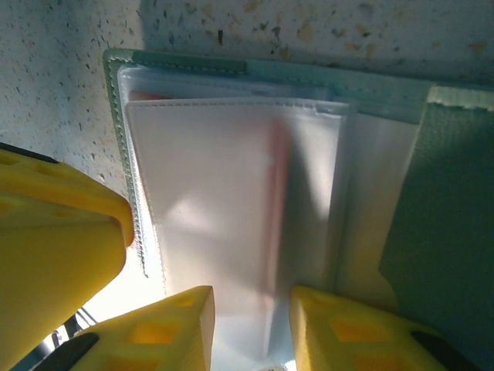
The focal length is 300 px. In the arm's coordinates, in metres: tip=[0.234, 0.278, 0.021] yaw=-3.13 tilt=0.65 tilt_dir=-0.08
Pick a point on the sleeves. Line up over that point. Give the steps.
Sleeves: at (231, 193)
Going straight down, the gripper lands at: (254, 299)
Gap right in the picture: about -0.005 m
Gap up in the picture: about 0.035 m
Picture right, in the arm's axes = (cos(yaw), sin(yaw)) = (cos(-3.13), sin(-3.13)) = (-1.000, -0.012)
Picture up, in the arm's axes = (-sin(yaw), cos(yaw)) = (0.012, -1.000)
Move = gap right * picture right + gap up * picture up = -0.005 * (-1.000, -0.012) + 0.035 * (0.012, -1.000) = (0.005, -0.035) m
Goal = tip + move = (0.234, 0.278) + (0.005, -0.035) = (0.239, 0.243) m
Length of the move = sqrt(0.005^2 + (-0.035)^2) = 0.035 m
Lined up already (within 0.02 m)? 0.035 >= 0.02, so no
